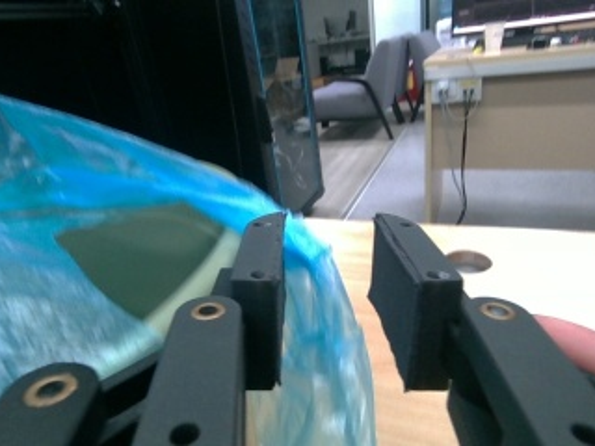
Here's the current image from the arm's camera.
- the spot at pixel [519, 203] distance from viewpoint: 6.4 feet.
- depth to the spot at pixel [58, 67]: 4.0 feet.
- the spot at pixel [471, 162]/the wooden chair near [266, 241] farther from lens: Wooden chair not visible.
